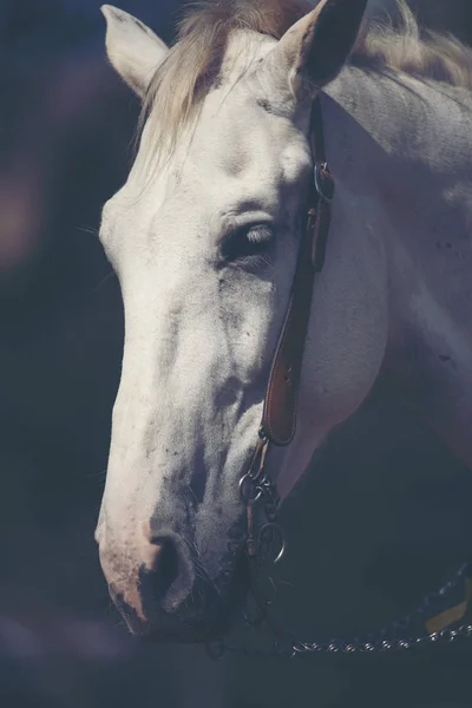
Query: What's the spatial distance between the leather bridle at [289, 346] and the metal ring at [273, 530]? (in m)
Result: ~0.185 meters
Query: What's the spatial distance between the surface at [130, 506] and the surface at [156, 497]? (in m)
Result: ~0.026 meters
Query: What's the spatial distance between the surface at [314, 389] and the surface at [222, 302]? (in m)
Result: ~0.154 meters
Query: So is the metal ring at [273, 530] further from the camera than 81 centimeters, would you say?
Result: Yes
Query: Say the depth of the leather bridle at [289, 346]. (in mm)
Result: ~1263 millimeters
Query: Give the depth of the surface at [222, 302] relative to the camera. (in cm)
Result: ~122.5 centimeters
